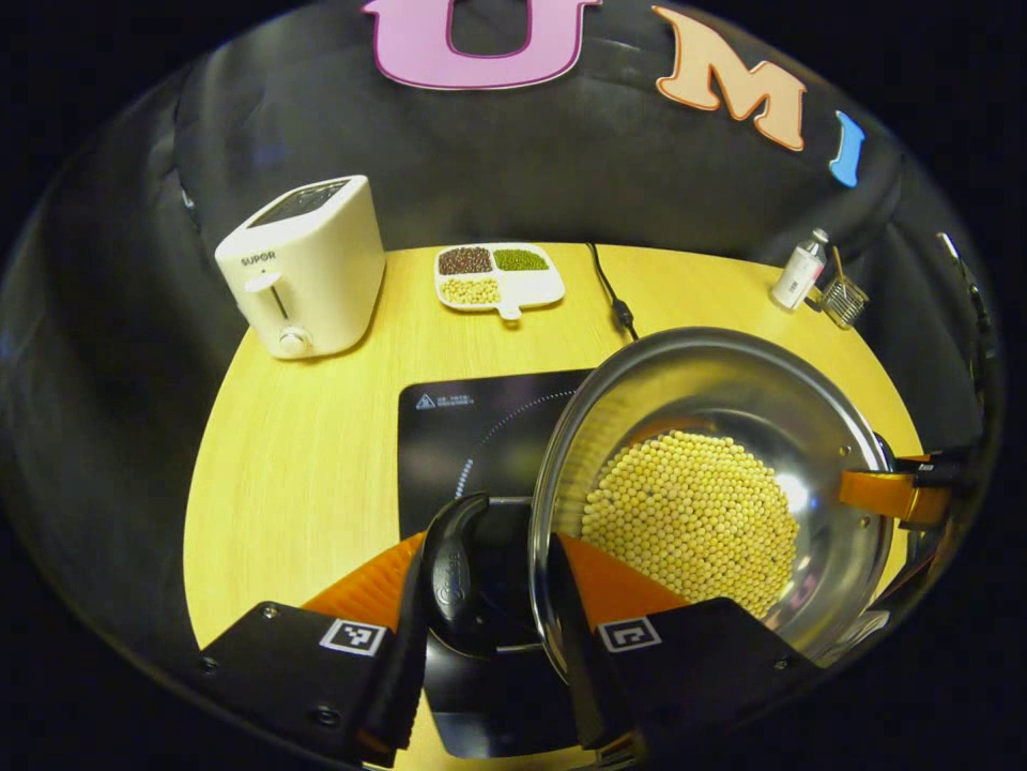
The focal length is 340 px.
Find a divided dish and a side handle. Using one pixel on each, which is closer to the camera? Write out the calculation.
Divided dish: at (499, 276), depth ~ 39.2 cm
Side handle: at (455, 573), depth ~ 10.2 cm
Compare the depths: 10.2 < 39.2
Answer: side handle
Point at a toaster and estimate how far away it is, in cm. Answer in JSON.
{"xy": [303, 268], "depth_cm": 23.0}
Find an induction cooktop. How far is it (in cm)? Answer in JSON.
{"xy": [479, 428], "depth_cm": 22.5}
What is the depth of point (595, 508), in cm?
16.8
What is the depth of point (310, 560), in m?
0.201
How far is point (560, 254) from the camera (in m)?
0.455
